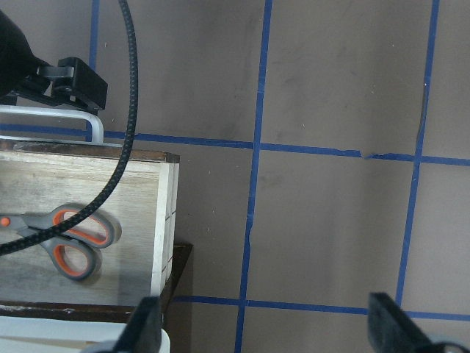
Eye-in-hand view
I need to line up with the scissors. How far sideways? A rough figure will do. 20 centimetres to the left
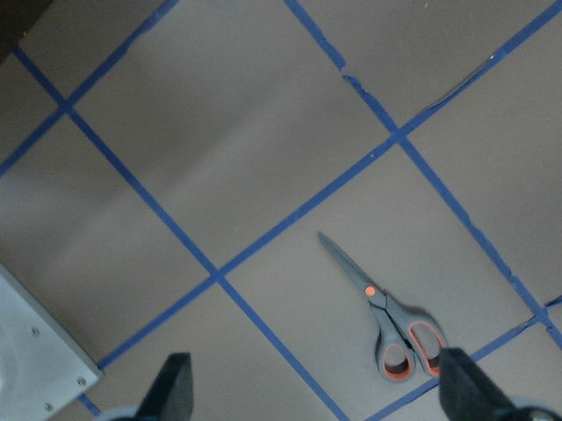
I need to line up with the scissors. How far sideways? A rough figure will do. 11 centimetres to the right
